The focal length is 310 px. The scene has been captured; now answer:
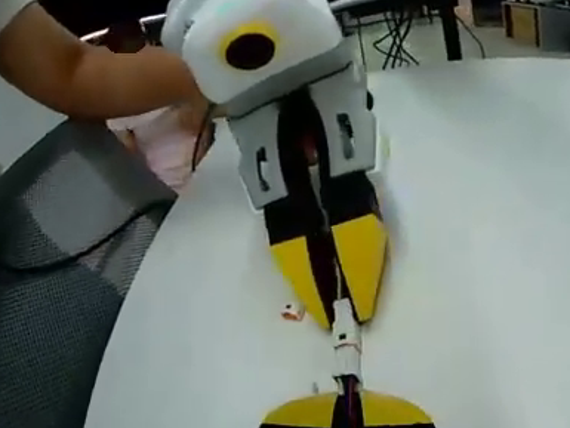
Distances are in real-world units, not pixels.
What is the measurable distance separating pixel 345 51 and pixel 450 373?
0.16 metres

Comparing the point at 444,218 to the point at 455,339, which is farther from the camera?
the point at 444,218

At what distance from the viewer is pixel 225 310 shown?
0.19 metres

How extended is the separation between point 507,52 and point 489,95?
3646mm

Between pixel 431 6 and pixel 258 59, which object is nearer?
pixel 258 59

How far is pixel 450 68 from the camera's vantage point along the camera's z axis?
426 mm

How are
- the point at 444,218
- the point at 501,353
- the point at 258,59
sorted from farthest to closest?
the point at 444,218
the point at 258,59
the point at 501,353

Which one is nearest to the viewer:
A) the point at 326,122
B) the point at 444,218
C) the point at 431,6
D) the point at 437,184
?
the point at 326,122

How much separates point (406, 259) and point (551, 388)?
10.5 cm

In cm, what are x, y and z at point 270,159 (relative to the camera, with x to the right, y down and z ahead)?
(-0.8, -2.9, 16.7)

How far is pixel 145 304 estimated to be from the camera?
0.22 meters

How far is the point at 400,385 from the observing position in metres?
0.11

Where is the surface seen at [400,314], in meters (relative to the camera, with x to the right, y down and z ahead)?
(0.055, 0.049, 0.138)

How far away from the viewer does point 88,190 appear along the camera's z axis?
0.940 ft

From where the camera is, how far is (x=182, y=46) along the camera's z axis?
130 mm

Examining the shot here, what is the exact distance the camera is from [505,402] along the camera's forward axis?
84 mm

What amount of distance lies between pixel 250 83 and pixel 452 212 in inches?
5.57

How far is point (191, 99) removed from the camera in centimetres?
28.9

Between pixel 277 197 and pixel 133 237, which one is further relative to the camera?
pixel 133 237

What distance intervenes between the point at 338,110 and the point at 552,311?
0.15 meters

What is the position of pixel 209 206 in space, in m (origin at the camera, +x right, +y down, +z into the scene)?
(-0.075, -0.008, 0.303)

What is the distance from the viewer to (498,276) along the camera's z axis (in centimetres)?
13.0

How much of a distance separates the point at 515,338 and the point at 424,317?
46 millimetres
